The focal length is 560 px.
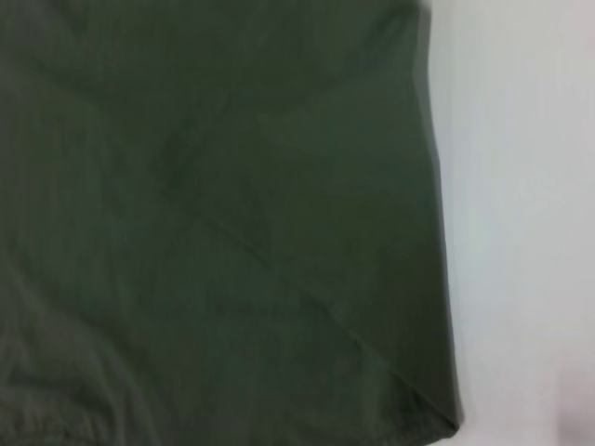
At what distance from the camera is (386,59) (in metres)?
0.266

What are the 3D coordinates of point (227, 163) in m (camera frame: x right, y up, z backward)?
(-0.041, 0.034, -0.308)

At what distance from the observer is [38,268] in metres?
0.377

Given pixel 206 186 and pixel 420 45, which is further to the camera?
pixel 206 186

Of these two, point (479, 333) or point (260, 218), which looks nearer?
point (479, 333)

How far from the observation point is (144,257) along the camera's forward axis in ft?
1.082

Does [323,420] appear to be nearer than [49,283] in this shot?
Yes

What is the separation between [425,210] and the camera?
9.79 inches

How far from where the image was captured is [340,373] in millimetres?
259

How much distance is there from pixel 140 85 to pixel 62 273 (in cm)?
13.0

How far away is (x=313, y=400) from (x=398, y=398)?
0.041 m

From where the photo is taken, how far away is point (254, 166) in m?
0.298

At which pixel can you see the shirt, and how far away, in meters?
(215,214), 0.307 meters

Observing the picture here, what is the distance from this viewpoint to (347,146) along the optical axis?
27.3 centimetres

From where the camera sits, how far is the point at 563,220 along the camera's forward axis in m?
0.221

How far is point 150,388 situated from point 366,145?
17.7cm

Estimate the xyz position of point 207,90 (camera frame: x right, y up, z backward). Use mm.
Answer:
(-54, 77, -323)

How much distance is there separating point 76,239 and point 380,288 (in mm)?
210
